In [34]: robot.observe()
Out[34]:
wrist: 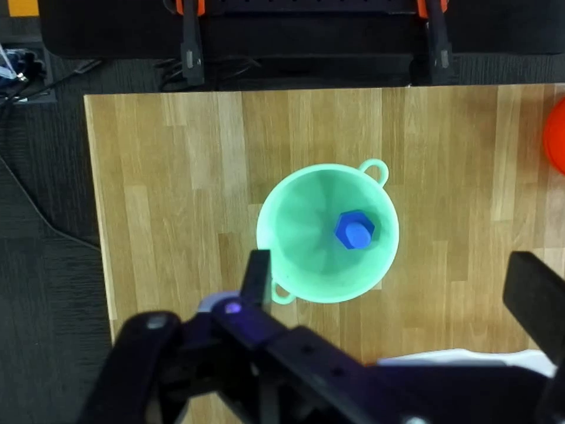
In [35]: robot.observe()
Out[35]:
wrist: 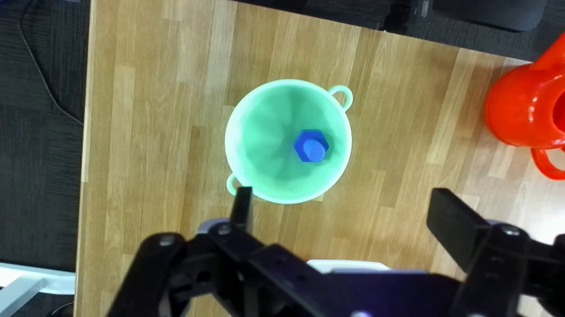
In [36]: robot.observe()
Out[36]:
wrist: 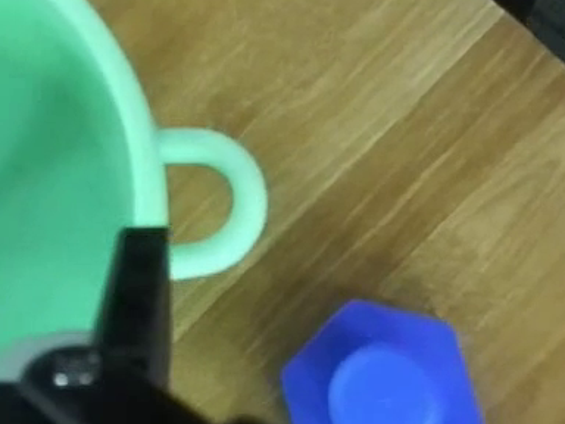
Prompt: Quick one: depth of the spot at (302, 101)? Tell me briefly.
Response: Roughly 287 millimetres from the viewpoint.

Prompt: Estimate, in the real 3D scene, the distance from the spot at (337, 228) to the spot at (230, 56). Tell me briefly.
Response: 55 millimetres

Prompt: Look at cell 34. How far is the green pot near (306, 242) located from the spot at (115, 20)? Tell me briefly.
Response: Best guess: 323 millimetres.

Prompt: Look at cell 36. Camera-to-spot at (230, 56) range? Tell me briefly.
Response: Looks like 290 millimetres.

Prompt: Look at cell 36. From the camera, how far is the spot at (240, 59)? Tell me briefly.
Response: Somewhere near 290 millimetres.

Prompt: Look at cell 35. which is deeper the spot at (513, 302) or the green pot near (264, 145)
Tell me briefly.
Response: That's the green pot near (264, 145).

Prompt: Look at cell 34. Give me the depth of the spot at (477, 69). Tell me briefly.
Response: Around 1151 millimetres.

